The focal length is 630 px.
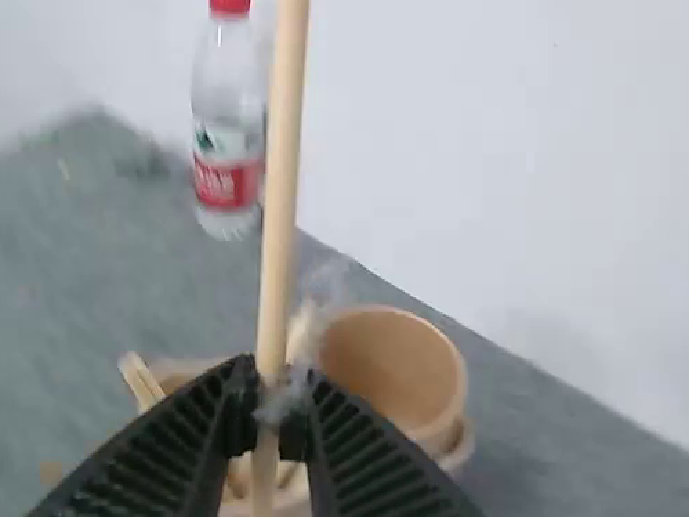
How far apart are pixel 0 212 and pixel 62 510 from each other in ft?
2.127

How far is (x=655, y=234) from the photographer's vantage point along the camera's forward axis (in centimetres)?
46.4

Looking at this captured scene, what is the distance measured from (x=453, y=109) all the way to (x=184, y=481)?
1.494 feet

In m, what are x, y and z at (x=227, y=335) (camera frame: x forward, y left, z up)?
(0.531, 0.101, -0.066)

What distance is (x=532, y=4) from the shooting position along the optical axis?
435 mm

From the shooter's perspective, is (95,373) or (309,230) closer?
(95,373)

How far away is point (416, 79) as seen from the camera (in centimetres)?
51.3

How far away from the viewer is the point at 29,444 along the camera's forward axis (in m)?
0.446

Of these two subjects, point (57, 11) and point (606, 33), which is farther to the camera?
point (57, 11)

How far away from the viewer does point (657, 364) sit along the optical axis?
50.5cm

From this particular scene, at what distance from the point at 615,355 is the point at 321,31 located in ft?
1.190

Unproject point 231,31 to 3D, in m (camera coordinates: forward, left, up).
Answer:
(0.519, 0.095, 0.190)

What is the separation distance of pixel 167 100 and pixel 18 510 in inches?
17.79

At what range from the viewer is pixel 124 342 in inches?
20.53

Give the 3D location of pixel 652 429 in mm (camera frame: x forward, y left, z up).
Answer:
(532, -249, -139)

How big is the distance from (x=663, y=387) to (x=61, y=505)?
519mm

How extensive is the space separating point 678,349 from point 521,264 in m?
0.129

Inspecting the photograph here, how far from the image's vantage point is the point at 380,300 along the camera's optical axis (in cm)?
60.4

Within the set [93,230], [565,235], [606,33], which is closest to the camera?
[606,33]

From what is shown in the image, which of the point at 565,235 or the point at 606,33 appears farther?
the point at 565,235

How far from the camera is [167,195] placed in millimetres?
667

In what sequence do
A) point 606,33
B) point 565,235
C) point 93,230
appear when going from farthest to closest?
point 93,230 → point 565,235 → point 606,33

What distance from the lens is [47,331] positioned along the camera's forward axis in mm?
526
